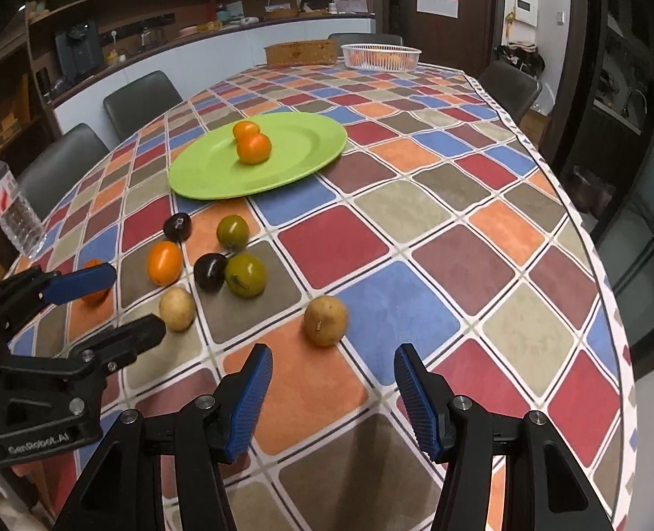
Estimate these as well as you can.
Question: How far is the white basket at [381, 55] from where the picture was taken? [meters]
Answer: 0.607

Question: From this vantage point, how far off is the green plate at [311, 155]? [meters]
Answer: 0.286

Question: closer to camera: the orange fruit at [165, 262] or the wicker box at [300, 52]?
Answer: orange fruit

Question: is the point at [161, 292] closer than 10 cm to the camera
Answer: No

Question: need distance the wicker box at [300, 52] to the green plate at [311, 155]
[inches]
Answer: 31.5

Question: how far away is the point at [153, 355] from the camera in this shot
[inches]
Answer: 6.2

